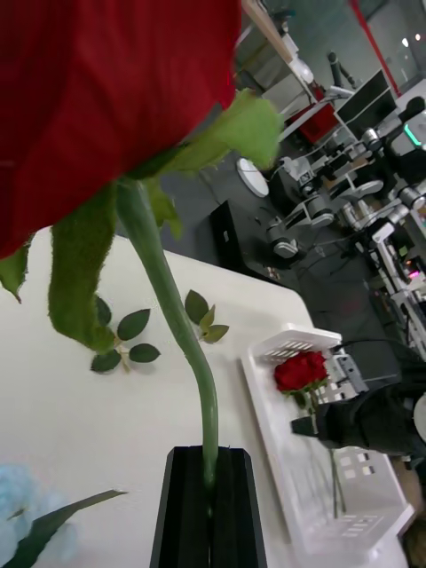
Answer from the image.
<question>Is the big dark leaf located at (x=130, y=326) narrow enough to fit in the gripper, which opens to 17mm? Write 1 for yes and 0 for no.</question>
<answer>0</answer>
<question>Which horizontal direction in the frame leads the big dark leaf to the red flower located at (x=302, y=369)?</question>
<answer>right</answer>
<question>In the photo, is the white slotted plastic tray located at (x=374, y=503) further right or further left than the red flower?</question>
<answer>right</answer>
